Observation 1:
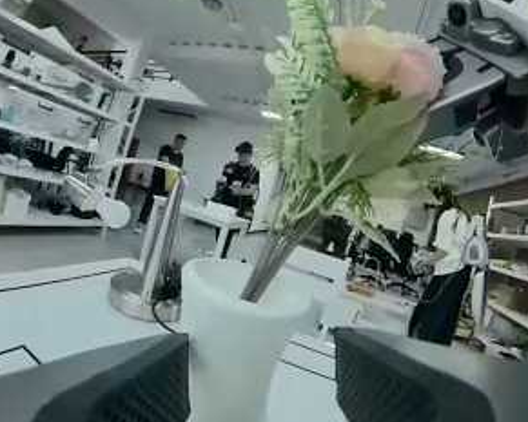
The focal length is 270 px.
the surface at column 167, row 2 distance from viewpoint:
257.2 cm
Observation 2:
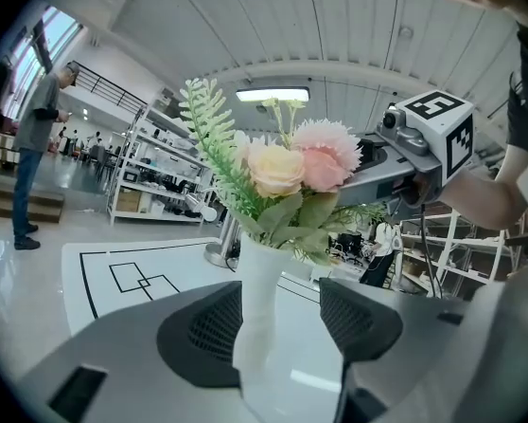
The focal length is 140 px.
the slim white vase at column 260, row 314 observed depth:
13.9 cm
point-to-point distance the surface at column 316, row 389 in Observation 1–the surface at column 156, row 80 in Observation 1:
569.5 cm
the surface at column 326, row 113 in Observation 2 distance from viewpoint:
207.7 cm
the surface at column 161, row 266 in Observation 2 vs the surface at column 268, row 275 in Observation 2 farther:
The surface at column 161, row 266 in Observation 2
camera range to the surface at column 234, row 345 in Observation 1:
10.0 cm
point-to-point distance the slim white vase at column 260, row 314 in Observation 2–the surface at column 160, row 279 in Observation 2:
28.2 cm
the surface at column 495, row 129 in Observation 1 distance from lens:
17.6 cm
